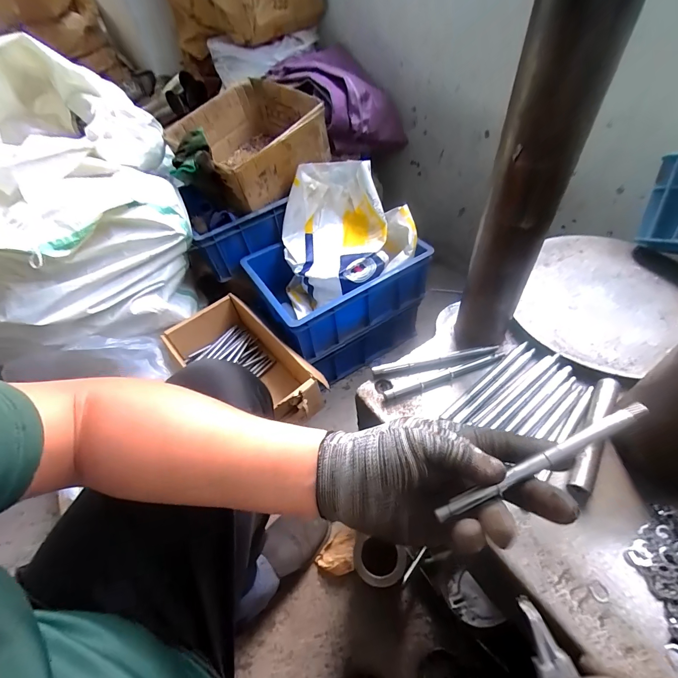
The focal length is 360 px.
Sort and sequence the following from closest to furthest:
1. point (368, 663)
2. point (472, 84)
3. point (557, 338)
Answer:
point (557, 338) < point (368, 663) < point (472, 84)

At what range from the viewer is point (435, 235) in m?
1.285

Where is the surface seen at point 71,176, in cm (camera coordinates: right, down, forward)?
(-50.6, -30.6, 67.3)

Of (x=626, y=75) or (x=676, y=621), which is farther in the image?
(x=626, y=75)

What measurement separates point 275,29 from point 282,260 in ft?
2.381

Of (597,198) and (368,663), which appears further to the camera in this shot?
(597,198)

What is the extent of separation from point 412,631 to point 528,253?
65.8 cm

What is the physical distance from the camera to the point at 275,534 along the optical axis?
693 millimetres

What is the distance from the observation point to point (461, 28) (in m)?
0.838

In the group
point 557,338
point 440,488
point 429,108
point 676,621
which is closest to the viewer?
point 440,488

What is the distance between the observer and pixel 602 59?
240 mm

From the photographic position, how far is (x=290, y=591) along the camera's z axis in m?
0.681

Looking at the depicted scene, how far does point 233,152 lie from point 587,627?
3.882ft

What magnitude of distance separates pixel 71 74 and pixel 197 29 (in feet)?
1.887

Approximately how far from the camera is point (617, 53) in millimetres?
238

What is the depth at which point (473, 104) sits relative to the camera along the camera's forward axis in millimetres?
982

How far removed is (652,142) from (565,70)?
0.657m

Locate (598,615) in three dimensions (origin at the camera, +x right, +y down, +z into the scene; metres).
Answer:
(0.212, 0.226, 0.291)

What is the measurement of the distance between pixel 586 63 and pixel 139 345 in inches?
34.62

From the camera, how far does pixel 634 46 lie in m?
0.589

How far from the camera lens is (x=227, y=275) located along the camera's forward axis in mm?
936

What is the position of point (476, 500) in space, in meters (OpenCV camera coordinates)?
(0.097, 0.114, 0.252)

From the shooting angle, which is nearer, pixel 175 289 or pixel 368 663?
pixel 368 663
